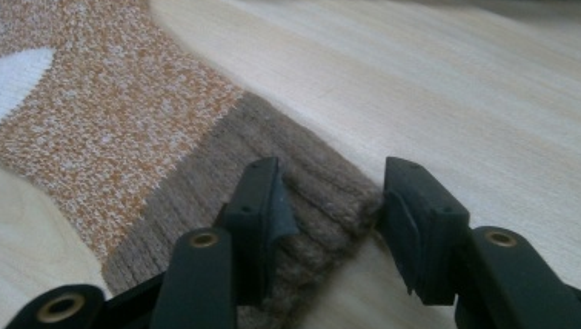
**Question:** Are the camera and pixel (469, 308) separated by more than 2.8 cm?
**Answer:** Yep

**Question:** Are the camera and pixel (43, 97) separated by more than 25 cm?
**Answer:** Nope

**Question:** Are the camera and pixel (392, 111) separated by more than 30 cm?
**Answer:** Nope

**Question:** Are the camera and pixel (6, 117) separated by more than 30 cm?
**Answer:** Nope

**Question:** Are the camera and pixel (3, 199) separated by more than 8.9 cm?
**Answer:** Yep

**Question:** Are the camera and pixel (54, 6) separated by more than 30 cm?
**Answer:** Nope

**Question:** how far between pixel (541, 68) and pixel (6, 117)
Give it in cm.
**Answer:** About 23 cm

